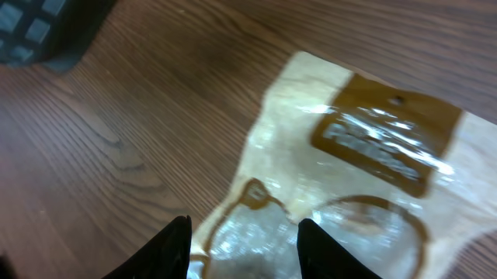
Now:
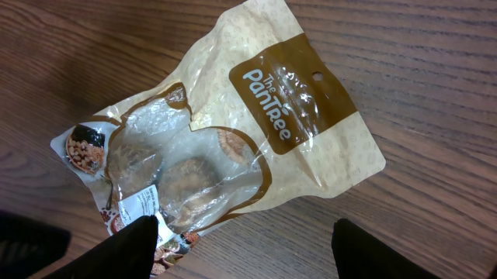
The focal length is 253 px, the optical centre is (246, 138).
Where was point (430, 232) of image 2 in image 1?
out of view
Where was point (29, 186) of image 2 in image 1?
[152, 220]
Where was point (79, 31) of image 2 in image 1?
[288, 55]
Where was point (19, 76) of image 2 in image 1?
[182, 85]
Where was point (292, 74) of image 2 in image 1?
moved
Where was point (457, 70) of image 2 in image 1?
out of view
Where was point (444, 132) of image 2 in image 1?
out of view
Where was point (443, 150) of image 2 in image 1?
out of view
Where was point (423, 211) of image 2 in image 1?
out of view
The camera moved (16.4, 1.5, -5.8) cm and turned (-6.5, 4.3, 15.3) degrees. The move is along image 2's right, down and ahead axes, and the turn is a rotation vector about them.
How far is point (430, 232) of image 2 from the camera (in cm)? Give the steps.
In image 1: out of view, so can't triangulate
Estimated depth ≈ 16.6 cm
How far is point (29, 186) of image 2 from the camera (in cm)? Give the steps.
In image 1: (152, 220)
Lens distortion: small
Without the rotation = (152, 220) rotated by (6.5, -4.3, -15.3) degrees = (155, 215)
Parallax in x = 155 - 29 = 126 px
Pixels from centre = 155 - 246 = -91 px
Depth = (focal length · move right - pixels from centre · move ahead) / parallax = (253 · 16.4 - (-91) · (-5.8)) / 126 = (4149.2 - 527.8) / 126 = 3621.4 / 126 = 28.7 cm
